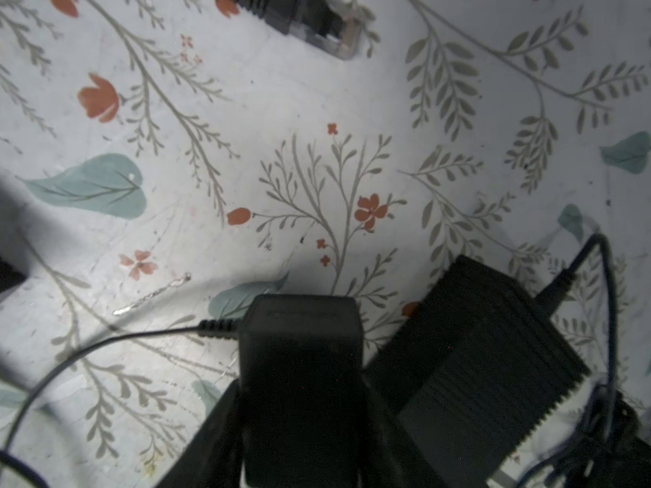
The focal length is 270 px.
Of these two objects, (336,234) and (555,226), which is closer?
(336,234)

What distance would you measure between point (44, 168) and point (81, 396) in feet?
0.25

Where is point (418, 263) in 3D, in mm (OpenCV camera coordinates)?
(39, 8, 123)

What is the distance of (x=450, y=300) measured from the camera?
0.387ft

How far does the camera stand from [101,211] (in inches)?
3.29

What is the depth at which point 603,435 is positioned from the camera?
6.73 inches

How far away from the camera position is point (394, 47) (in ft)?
0.32

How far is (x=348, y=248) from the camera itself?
0.11 metres

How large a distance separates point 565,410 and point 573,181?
0.424ft

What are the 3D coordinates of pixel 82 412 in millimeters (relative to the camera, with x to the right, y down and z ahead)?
(-92, 60, 97)

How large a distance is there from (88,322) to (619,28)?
0.23 metres

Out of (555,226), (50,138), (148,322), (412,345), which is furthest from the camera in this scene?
(555,226)

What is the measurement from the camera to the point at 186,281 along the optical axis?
0.10 meters

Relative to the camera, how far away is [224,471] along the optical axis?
6.7 centimetres

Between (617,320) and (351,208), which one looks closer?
(351,208)

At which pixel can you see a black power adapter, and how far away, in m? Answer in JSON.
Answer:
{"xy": [301, 359], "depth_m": 0.074}

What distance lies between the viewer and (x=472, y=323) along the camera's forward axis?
106 mm

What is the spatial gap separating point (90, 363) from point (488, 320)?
0.14m
